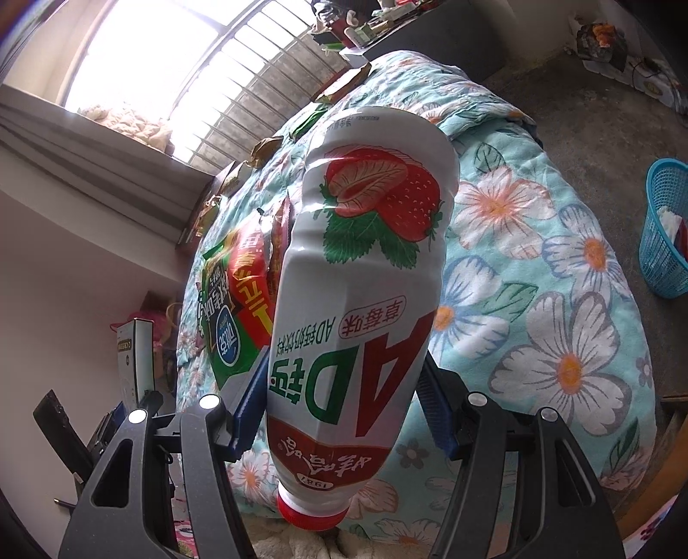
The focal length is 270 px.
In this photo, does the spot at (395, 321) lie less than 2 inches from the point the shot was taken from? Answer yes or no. No.
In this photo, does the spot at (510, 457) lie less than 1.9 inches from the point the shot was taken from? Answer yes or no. No.
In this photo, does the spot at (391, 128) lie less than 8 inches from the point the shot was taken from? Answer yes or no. Yes.
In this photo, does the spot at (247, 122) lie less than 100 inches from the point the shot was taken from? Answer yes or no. Yes.
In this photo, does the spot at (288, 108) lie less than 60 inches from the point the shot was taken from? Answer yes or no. No.
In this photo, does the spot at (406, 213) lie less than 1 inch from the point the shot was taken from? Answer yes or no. No.
